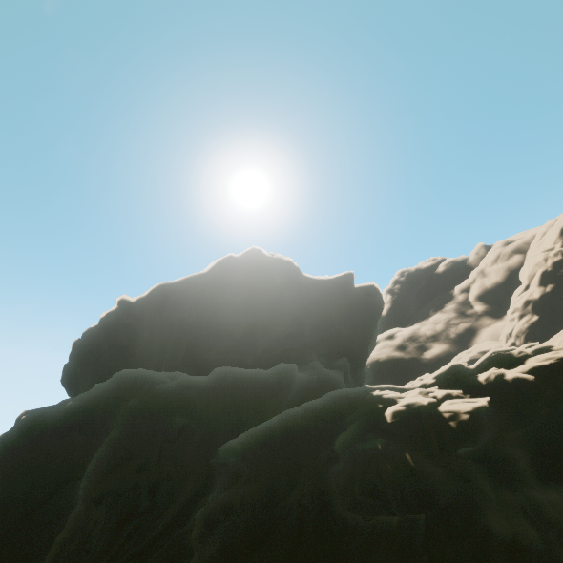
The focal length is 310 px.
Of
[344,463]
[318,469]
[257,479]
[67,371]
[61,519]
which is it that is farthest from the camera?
[67,371]

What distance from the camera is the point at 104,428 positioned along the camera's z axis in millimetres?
18150

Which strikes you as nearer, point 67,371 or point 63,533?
point 63,533

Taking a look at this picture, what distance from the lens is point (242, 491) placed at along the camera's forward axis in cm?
1450

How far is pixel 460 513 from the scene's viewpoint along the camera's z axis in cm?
1040

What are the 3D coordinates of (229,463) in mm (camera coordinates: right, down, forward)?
(-2911, 10216, 16814)

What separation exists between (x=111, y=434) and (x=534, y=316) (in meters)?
65.2

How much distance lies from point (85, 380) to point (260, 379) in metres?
32.7

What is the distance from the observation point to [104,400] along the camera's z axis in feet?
61.4

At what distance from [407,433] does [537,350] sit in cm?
866

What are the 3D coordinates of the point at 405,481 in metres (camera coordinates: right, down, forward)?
(4.62, 7.52, 11.16)

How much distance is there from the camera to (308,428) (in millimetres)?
15660

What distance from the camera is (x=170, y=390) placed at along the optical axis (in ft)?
63.5

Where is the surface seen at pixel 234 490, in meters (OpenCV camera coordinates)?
(-2.33, 10.34, 14.80)

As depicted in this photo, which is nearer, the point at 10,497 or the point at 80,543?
the point at 80,543

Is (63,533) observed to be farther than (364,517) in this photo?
Yes

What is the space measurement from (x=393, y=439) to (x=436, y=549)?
12.7 feet

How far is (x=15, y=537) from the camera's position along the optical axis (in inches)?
620

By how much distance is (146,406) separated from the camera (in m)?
18.7

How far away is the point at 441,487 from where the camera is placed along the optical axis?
35.3 ft

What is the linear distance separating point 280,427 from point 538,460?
12.1 m

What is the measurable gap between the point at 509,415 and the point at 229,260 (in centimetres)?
3593

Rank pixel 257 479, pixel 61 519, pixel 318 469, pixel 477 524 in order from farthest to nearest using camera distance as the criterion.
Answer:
pixel 61 519 → pixel 257 479 → pixel 318 469 → pixel 477 524
